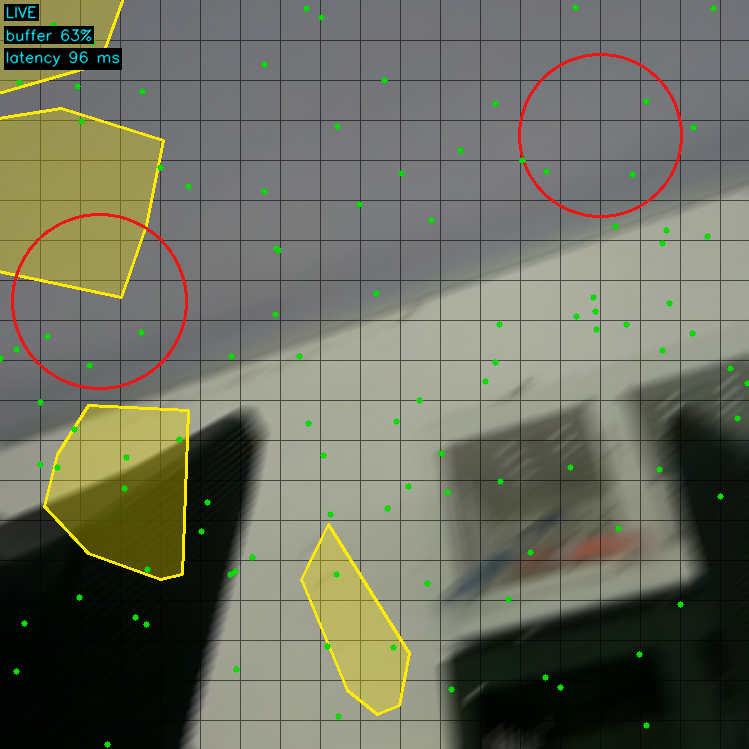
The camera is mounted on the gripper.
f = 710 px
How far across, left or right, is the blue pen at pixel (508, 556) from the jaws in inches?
0.8 inches to the right
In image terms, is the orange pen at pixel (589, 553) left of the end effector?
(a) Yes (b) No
(b)
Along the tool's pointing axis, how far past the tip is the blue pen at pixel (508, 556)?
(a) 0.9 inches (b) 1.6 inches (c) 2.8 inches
(b)
